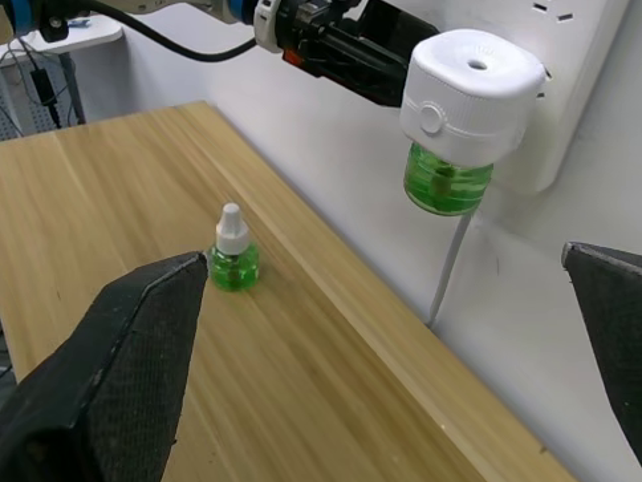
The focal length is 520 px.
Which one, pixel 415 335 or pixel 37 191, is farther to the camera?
pixel 37 191

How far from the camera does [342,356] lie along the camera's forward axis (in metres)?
0.408

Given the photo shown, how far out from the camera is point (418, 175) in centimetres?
27.5

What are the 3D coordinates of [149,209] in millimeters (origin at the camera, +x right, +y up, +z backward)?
(-174, 32, -530)

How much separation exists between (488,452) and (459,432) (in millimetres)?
23

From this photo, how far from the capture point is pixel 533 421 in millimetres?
387

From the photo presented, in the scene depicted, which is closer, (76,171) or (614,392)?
(614,392)

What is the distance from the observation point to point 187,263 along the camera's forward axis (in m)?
0.093

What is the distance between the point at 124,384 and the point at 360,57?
0.845 ft

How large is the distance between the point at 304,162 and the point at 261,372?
0.239 m

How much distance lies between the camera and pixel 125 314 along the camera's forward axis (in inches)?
2.82

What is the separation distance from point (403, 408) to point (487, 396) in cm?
6.4

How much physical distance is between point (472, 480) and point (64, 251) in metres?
0.393

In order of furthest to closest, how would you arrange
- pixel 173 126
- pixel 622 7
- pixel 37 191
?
1. pixel 173 126
2. pixel 37 191
3. pixel 622 7

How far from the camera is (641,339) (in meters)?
0.076

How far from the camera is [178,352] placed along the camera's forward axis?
88mm

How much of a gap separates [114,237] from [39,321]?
0.106 meters

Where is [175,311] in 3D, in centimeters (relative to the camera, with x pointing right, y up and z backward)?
(-2.4, -1.2, -8.7)

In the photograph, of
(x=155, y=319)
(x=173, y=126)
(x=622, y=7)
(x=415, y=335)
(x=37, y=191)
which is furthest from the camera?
(x=173, y=126)

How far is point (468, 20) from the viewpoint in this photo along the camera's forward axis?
269 mm

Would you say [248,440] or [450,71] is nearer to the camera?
[450,71]

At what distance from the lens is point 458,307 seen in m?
0.416

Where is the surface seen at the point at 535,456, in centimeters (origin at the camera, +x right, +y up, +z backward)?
(14.8, -14.8, -35.2)
